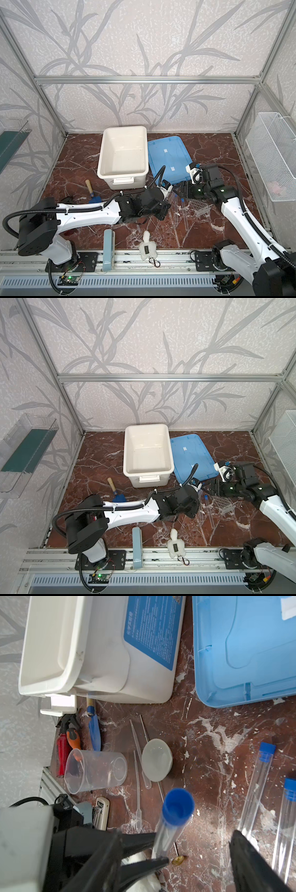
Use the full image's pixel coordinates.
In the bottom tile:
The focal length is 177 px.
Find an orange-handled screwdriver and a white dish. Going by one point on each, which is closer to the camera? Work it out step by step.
Orange-handled screwdriver: pixel (73, 738), depth ≈ 50.5 cm
White dish: pixel (157, 759), depth ≈ 30.1 cm
Depths: 30.1 < 50.5
Answer: white dish
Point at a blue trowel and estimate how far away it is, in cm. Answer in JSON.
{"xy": [94, 730], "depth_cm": 46.0}
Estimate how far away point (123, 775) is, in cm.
36.6
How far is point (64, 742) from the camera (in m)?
0.515
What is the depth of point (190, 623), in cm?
30.3
